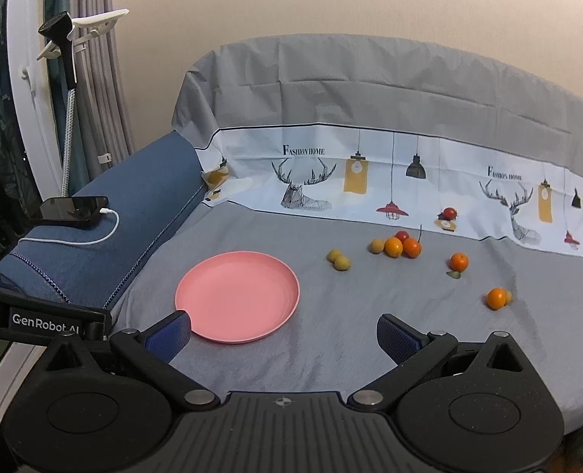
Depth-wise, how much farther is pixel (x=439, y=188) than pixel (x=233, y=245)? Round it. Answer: 0.13 m.
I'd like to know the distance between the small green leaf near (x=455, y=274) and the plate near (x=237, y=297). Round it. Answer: 0.41 m.
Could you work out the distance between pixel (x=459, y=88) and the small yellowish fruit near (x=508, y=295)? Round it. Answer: 0.57 m.
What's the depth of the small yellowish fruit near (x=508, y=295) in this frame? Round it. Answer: 0.41 m.
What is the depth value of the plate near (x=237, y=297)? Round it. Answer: 0.46 m.
